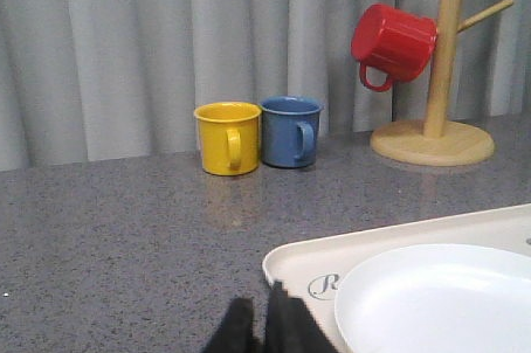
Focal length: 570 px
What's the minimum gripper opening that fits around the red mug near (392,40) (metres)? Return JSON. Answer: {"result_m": 0.089}
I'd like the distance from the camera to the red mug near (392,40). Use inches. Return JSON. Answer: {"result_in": 24.4}
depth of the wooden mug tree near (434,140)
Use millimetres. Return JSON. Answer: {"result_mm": 710}
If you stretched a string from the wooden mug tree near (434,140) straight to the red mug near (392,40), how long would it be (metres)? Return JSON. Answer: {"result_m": 0.151}
